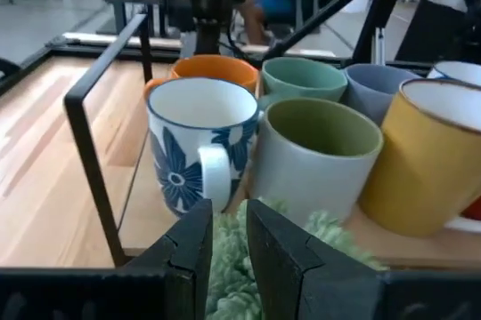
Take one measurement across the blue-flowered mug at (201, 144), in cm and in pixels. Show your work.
True span ≈ 7.7 cm
Opposite edges: (152, 150), (253, 138)
Apparent span = √((253 − 152)² + (150 − 138)²) = 102 px
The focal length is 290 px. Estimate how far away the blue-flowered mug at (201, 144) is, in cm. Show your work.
Depth = focal length × true span / apparent span = 290 × 7.7 / 102 = 21.9 cm
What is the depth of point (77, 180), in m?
0.360
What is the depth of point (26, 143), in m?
0.412
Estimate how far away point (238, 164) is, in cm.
22.0
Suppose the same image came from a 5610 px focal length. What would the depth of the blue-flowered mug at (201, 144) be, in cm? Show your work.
Depth = focal length × true span / apparent span = 5610 × 7.7 / 102 = 423.5 cm
